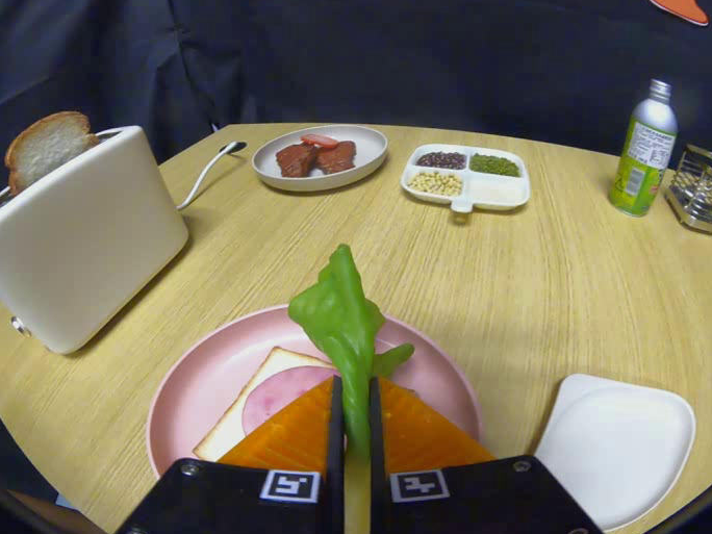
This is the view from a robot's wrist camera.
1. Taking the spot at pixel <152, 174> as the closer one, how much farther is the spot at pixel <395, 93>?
The spot at pixel <395, 93> is 14.1 inches farther back.
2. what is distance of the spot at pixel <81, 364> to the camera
The camera is 9.7 inches from the spot at pixel <81, 364>.
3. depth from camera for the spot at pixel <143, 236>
Depth: 11.6 inches.
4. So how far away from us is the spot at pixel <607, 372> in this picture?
That's 7.7 inches.
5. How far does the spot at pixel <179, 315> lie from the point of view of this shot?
Around 11.6 inches.
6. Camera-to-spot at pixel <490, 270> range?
Roughly 11.5 inches from the viewpoint.
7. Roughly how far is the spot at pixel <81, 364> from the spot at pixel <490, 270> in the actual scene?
They're about 16.3 inches apart.
